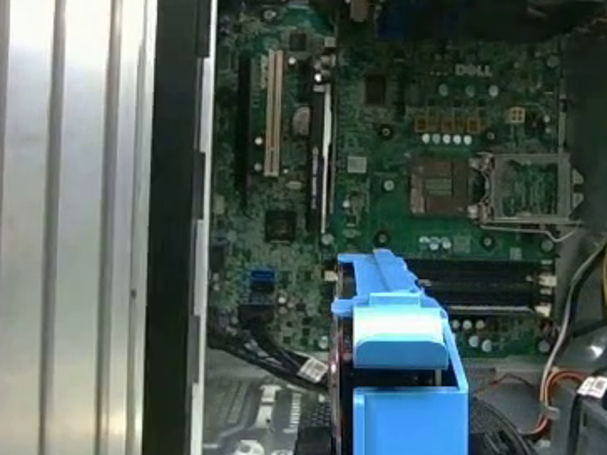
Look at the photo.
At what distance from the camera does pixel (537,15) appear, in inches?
About 13.7 inches.
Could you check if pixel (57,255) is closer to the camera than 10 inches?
No.
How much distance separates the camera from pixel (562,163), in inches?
About 17.3 inches.
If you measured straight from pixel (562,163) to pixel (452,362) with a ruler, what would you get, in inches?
About 13.9 inches.
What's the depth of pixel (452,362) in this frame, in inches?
About 5.0 inches.
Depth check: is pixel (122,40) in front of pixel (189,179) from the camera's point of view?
No.
